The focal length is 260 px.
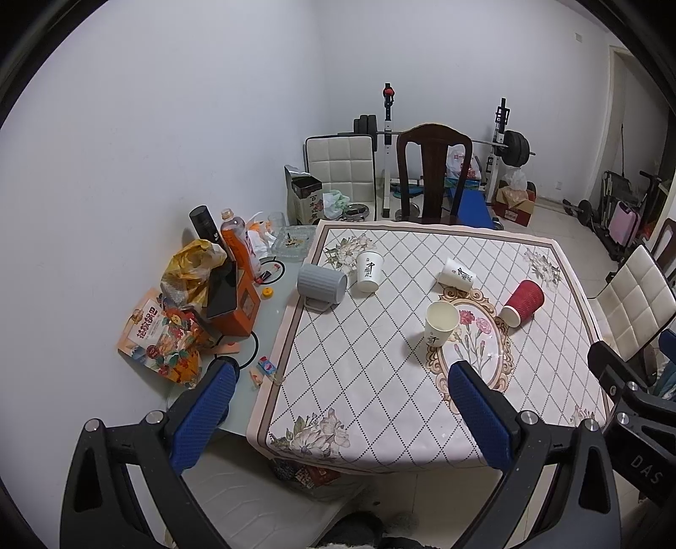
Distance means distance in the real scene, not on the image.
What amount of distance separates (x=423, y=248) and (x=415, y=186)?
6.044 ft

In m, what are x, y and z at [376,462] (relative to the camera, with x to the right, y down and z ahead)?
(0.069, 0.331, 0.404)

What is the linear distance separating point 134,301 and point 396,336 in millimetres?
604

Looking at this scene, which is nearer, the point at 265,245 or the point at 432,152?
the point at 265,245

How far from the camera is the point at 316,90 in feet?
4.795

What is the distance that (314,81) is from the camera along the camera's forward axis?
1376 millimetres

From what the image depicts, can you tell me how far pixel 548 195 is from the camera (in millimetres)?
2142

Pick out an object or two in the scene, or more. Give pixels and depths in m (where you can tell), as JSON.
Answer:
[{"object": "red ribbed cup", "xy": [521, 302], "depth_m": 0.513}, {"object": "grey mug", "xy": [322, 285], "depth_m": 0.610}, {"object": "white paper cup", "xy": [458, 273], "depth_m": 0.608}, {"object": "cream paper cup", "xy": [440, 323], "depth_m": 0.498}, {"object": "orange box", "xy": [242, 304]}]

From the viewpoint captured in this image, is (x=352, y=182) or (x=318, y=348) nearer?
(x=318, y=348)

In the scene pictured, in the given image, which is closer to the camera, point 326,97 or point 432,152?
point 432,152

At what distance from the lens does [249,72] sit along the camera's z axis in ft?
2.269

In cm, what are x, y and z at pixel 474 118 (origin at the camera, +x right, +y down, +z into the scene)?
(124.6, -154.7, 178.3)

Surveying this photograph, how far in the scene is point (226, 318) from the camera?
563mm

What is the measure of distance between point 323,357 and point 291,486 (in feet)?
1.442

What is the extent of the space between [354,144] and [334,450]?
146.8 centimetres

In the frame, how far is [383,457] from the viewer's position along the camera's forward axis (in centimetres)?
40.2

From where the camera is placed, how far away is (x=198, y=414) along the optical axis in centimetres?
7.7

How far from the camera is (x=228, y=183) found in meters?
0.753
